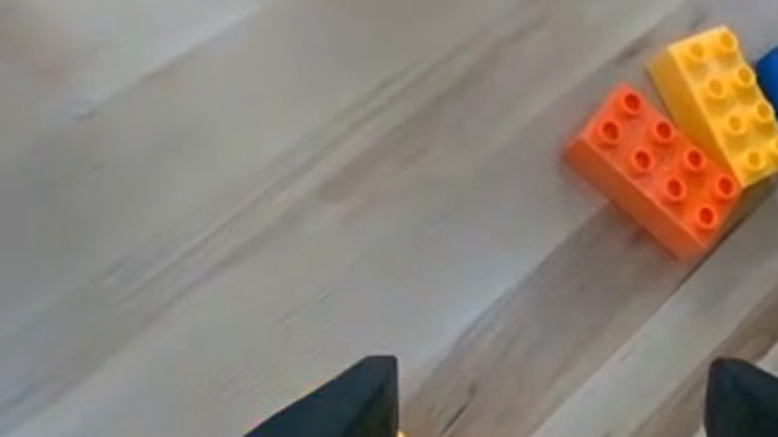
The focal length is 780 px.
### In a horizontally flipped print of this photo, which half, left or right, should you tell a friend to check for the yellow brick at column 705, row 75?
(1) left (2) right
1

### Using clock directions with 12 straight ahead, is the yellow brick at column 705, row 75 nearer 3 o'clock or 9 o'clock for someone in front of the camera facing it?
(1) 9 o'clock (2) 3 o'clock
1

